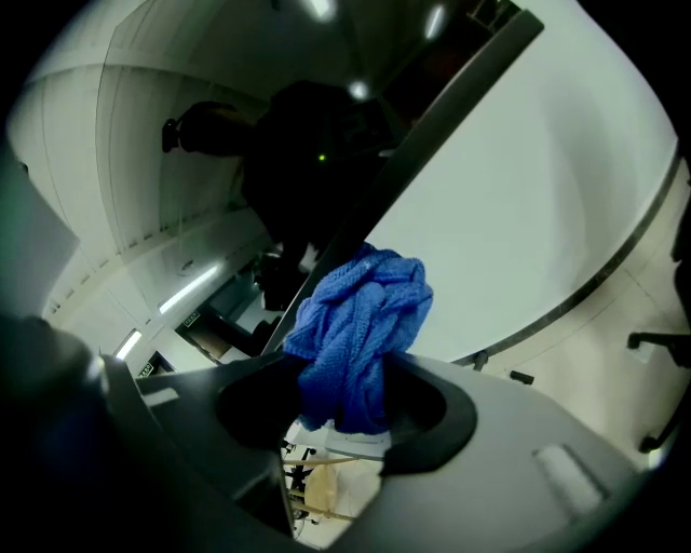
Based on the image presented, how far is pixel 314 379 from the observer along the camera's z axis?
0.08 metres

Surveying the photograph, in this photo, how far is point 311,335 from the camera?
8.9 centimetres

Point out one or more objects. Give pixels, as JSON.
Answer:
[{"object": "dark bezel", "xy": [432, 119]}, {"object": "cloth", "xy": [363, 325]}]

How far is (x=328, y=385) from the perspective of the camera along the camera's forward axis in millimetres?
75
